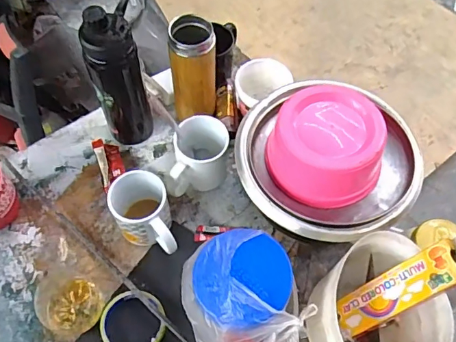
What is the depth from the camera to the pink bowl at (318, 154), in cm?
60.9
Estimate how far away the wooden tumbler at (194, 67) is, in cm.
69.7
